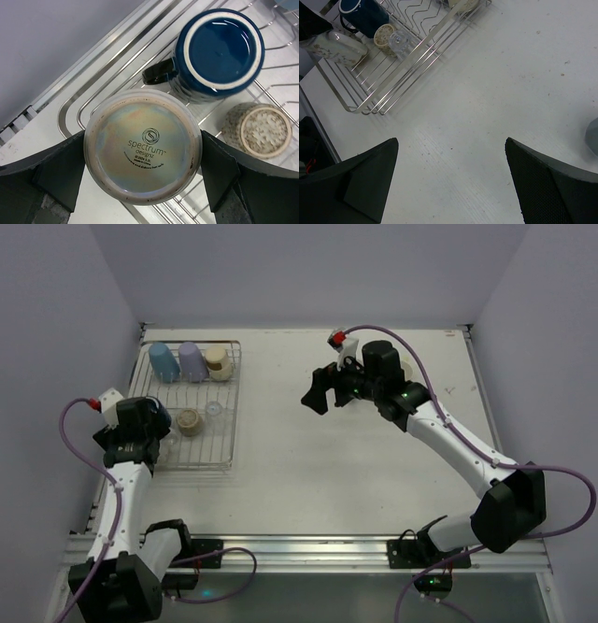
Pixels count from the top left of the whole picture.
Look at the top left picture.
Seen from the camera, of the handle at pixel (158, 72) and the upturned pale speckled cup at pixel (142, 145) the further one is the handle.
Of the beige speckled cup at pixel (257, 131) and the dish rack at pixel (98, 100), the more distant from the viewpoint is the dish rack.
The vector from the dish rack at pixel (98, 100) to the handle at pixel (158, 72) has a length of 4.9 in.
From the image, the width of the upturned pale speckled cup at pixel (142, 145) is estimated at 3.1 in.
